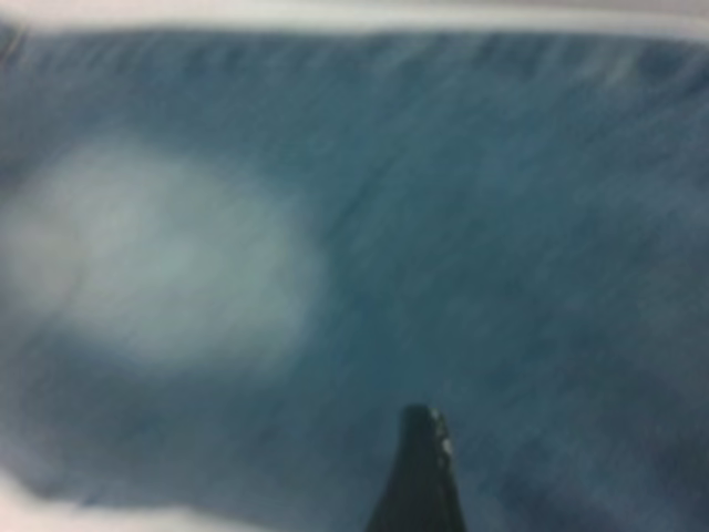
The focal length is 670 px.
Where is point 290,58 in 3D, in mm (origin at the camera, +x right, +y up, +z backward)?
(-26, 96, -302)

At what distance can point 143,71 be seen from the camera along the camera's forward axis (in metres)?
0.33

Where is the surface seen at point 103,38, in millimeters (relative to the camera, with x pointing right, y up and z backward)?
(-127, 121, -353)

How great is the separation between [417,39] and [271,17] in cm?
7.6

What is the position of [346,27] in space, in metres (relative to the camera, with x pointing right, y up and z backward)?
(-0.001, 0.107, -0.297)

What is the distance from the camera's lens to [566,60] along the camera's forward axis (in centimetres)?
25.5

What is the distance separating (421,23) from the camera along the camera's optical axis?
283 millimetres

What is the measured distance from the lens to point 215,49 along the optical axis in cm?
32.1

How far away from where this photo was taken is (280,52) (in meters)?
0.30

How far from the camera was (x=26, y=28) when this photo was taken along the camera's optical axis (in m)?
0.38

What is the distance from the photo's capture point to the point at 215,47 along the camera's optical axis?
0.32m

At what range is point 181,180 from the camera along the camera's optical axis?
0.30m

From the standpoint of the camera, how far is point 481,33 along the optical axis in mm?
271
